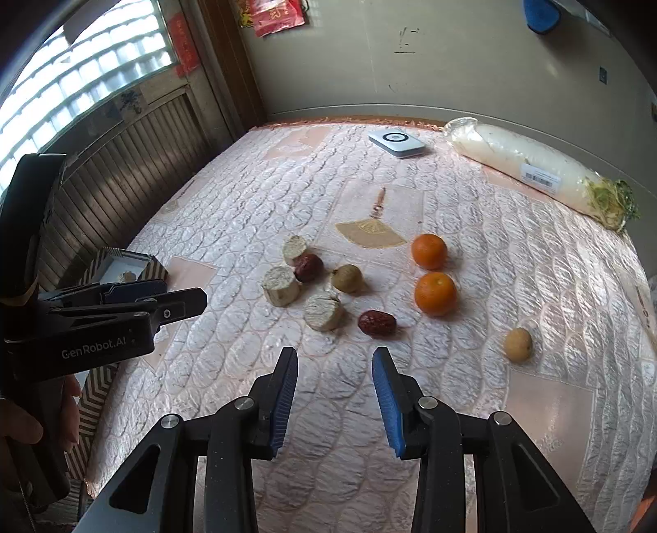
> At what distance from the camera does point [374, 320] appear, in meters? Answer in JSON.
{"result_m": 0.183}
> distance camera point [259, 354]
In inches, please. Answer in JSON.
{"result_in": 7.9}
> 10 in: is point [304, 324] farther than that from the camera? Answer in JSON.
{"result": false}
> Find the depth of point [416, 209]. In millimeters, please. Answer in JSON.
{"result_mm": 266}
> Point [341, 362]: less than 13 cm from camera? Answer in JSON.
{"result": false}
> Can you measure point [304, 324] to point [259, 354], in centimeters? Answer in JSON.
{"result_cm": 4.6}
